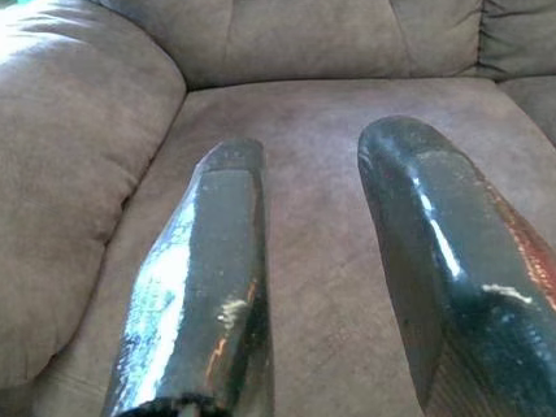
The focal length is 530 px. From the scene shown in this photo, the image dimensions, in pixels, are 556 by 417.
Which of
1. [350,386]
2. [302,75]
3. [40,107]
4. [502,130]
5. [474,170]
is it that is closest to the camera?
[474,170]

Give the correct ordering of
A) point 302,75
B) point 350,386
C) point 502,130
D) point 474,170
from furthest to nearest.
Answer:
1. point 302,75
2. point 502,130
3. point 350,386
4. point 474,170

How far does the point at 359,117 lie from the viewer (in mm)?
645

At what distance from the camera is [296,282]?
0.443 m

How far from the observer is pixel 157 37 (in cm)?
74.8

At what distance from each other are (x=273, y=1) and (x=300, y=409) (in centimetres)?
55.1

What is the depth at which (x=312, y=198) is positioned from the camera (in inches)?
20.20

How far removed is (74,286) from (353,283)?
0.229 metres

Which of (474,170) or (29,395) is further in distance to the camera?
(29,395)

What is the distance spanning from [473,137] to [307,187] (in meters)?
0.221

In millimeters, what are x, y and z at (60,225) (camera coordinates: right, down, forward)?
(-183, 13, 436)

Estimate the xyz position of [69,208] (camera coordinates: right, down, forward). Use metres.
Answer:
(-0.182, -0.001, 0.452)

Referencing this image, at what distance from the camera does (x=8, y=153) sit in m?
0.437

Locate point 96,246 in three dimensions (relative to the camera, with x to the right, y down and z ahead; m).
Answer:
(-0.163, 0.033, 0.469)

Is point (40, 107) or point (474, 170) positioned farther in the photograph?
point (40, 107)

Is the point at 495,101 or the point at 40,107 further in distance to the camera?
the point at 495,101

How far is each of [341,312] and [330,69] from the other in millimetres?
441

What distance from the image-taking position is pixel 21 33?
24.82 inches

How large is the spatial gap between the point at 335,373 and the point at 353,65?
486 millimetres

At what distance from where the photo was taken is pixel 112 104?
23.01 inches

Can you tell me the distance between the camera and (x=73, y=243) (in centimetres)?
44.0

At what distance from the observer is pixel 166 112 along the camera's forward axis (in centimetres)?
69.1
